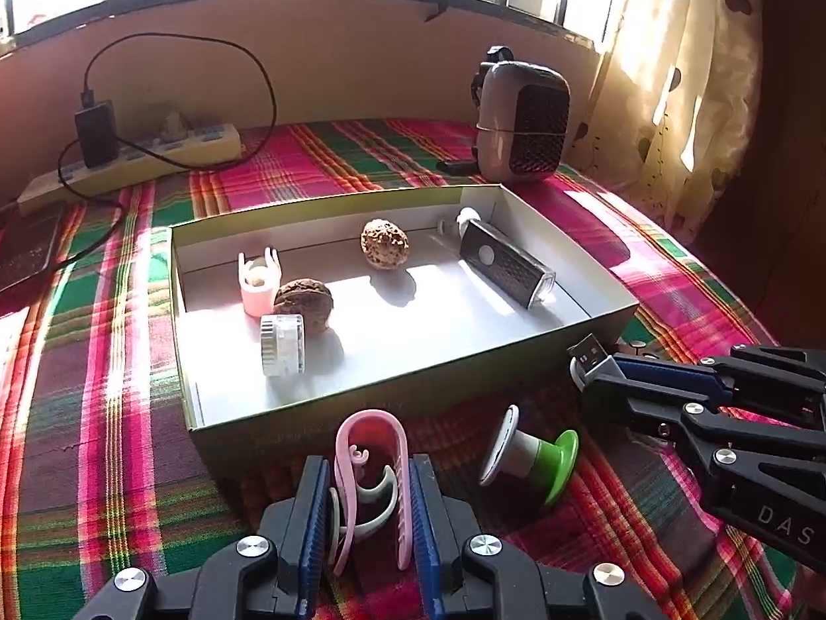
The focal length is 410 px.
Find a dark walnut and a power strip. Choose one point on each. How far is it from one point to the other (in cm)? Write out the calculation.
Dark walnut: at (308, 299), depth ~ 19.3 cm
Power strip: at (208, 146), depth ~ 35.3 cm
Difference across the image ~ 23.4 cm
Depth difference = 35.3 - 19.3 = 16.0 cm
Distance = sqrt(difference across the image**2 + depth difference**2) = sqrt(23.4**2 + 16.0**2) = 28.3 cm
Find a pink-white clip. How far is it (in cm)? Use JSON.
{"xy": [378, 430], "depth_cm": 12.5}
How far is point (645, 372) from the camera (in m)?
0.140
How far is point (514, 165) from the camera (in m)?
0.353
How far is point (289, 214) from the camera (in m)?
0.239
